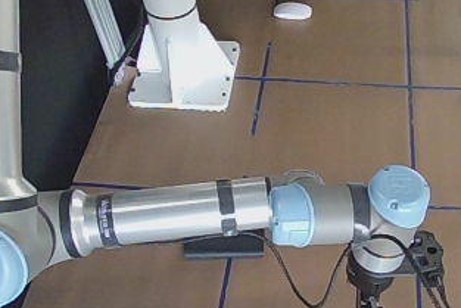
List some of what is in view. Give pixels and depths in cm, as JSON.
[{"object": "white computer mouse", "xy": [292, 11], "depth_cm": 162.8}]
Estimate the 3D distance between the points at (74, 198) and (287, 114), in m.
0.76
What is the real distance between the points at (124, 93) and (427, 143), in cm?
80.5
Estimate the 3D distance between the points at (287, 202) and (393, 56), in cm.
103.0
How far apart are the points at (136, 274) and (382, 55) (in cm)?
90.6
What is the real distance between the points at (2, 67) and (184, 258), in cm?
63.8
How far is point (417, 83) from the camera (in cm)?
146.8
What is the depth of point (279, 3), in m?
1.67
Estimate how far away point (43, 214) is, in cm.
69.0
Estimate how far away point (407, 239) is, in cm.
69.4
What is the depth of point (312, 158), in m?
1.31
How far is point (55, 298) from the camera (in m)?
1.11
